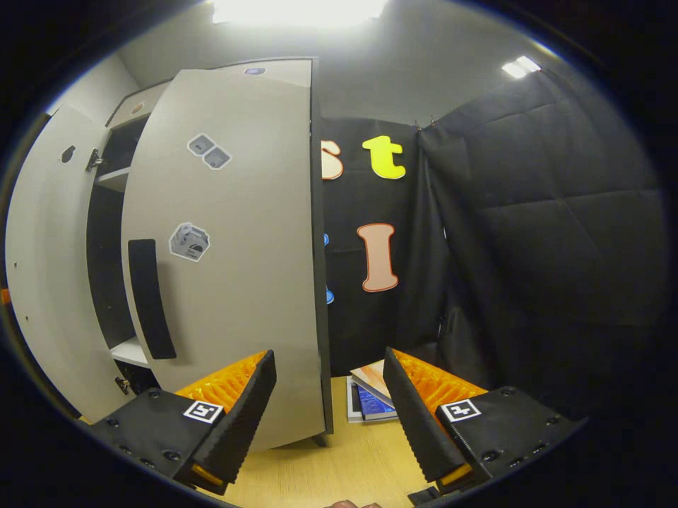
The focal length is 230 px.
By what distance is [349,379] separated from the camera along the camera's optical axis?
682 millimetres

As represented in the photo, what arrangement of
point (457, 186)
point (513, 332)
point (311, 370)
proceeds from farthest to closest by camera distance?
point (457, 186)
point (513, 332)
point (311, 370)

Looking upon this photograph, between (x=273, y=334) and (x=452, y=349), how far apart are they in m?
0.879

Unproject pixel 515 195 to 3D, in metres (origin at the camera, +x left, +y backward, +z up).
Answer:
(-0.570, -0.534, 0.215)

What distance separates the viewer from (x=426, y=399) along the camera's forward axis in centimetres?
7.7

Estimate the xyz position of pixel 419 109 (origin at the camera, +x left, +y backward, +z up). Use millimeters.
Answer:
(-509, -1053, 1012)

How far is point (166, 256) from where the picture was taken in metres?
0.219

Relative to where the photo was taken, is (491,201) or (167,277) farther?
(491,201)

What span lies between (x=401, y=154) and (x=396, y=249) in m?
0.544

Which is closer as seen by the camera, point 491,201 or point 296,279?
point 296,279

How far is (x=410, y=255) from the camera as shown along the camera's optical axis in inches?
37.85

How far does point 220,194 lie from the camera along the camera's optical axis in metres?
0.250

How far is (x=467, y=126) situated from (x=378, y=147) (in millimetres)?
450

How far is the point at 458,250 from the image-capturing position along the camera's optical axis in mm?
851

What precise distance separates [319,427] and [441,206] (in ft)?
3.334

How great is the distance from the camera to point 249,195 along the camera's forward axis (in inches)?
10.44

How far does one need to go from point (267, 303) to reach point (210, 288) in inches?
3.03

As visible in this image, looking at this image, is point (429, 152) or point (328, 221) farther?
point (429, 152)

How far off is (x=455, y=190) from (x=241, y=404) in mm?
1003

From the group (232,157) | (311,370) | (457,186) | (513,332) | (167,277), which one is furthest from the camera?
(457,186)

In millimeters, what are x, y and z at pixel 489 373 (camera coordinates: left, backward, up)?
(-608, -626, -533)

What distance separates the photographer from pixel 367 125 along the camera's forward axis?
98.4cm

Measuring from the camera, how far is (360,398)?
0.530 metres
